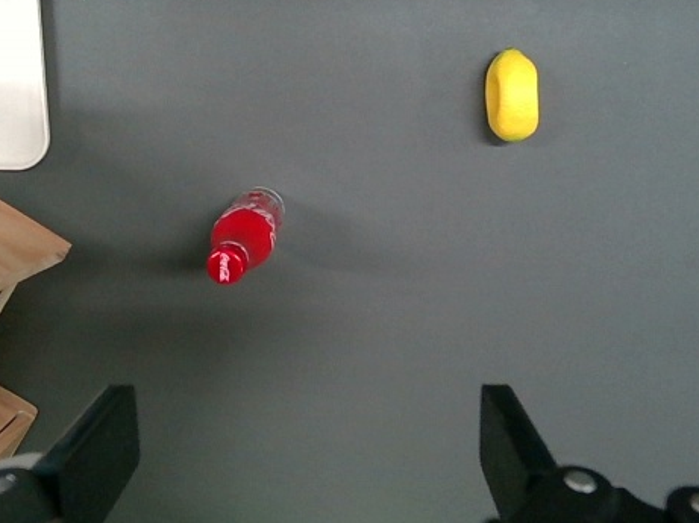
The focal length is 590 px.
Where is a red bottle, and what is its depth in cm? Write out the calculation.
Pixel: (246, 229)
Opposite edges: (215, 226), (274, 246)
Apparent size = √((274 − 215)² + (246 − 226)²) = 62 px
Physical size ≈ 5.2 cm
Distance = focal length × physical size / apparent size = 590 × 5.2 / 62 = 49.5 cm
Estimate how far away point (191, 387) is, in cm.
64.1
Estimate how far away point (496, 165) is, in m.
0.596
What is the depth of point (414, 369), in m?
0.637
